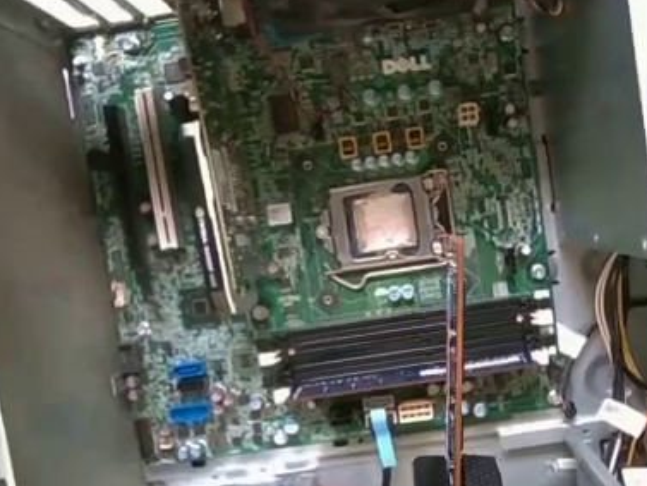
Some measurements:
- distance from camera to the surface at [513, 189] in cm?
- From the lens, the surface at [513, 189] is about 36.8 cm away.
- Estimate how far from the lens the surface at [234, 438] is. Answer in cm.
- As far as I can tell, the surface at [234, 438] is 39.0 cm from the camera.
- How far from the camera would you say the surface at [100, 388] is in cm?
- The surface at [100, 388] sits 36.6 cm from the camera.
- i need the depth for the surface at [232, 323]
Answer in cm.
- The camera sees the surface at [232, 323] at a depth of 38.8 cm.
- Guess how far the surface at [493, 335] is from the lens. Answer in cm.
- The surface at [493, 335] is at a depth of 36.2 cm.
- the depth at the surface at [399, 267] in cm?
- The camera is separated from the surface at [399, 267] by 37.3 cm.
